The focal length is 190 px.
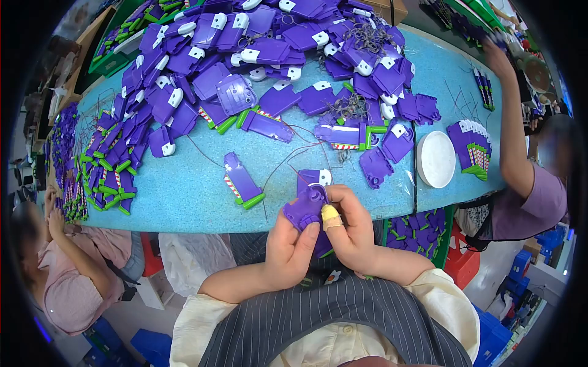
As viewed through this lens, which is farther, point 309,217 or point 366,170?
point 366,170

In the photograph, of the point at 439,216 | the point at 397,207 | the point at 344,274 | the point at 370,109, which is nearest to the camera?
the point at 344,274

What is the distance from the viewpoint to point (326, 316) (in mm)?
180

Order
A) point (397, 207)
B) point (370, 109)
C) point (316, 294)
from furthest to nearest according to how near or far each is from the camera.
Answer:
point (397, 207) → point (370, 109) → point (316, 294)

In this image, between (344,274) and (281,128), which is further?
(281,128)

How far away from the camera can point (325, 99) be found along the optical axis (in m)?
0.252

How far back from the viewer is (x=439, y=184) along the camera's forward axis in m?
0.281

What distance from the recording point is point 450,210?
1.871 feet

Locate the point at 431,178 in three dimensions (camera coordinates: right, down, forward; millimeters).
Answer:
(247, -15, 279)

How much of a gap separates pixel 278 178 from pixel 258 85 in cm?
16.0

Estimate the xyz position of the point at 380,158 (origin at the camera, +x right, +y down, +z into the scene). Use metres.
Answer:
(0.144, -0.047, 0.297)

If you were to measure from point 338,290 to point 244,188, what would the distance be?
0.662 feet

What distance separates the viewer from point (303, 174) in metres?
0.291

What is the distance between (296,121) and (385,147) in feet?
0.520

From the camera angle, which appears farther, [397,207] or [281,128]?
[397,207]

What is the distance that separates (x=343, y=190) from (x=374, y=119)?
150mm

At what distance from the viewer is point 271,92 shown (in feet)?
0.888

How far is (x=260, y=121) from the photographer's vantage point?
276 mm

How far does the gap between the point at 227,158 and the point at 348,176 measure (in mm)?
197

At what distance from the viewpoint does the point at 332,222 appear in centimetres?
21.1

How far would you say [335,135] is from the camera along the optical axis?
27.9cm

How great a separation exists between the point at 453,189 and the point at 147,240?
1072 mm

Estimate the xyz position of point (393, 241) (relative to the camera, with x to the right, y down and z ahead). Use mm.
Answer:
(356, 201, 603)
